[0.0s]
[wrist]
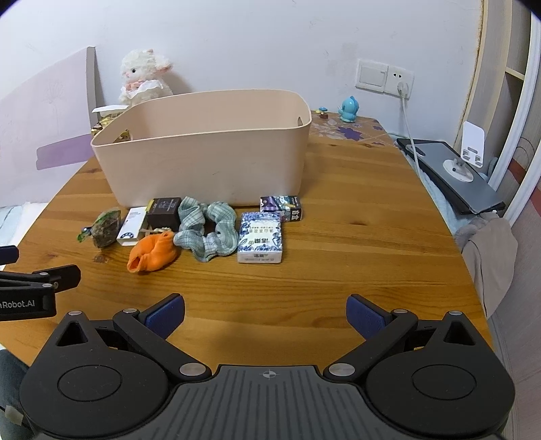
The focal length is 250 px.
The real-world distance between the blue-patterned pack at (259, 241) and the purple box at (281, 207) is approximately 60 mm.
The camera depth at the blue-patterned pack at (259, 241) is 264 mm.
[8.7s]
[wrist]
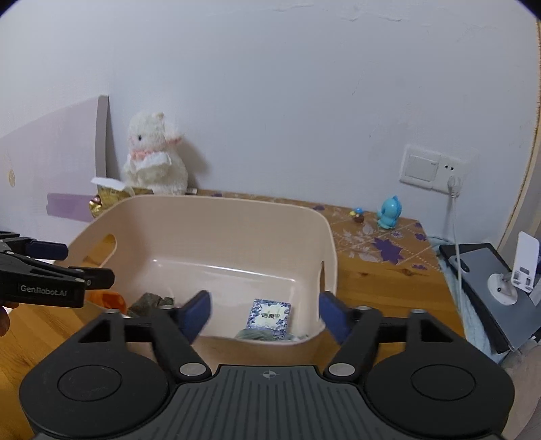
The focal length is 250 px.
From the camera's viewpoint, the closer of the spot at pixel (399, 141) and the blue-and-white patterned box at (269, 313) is the blue-and-white patterned box at (269, 313).
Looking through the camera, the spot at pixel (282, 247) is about 341 mm away.
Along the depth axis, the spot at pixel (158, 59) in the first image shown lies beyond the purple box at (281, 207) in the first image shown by 167 mm.
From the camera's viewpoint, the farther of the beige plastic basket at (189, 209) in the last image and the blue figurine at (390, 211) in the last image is the blue figurine.
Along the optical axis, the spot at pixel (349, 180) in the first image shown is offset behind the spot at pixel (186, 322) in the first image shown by 167 mm.
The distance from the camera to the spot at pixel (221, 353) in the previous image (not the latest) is 201 mm.
